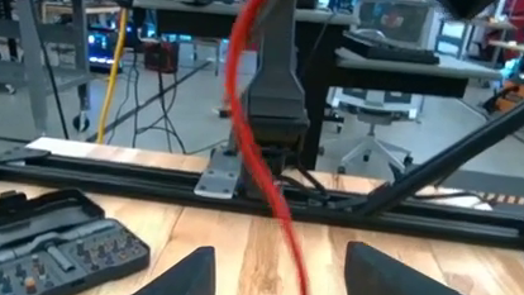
In the left-right direction, how far is the dark tool case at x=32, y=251 from the fingers, in m? Format: JSON Positive means right.
=> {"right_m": -0.217}
Estimate how much forward motion is left before the fingertips draw even with the dark tool case. (Unit: m) Format: JSON
=> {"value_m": 0.255}
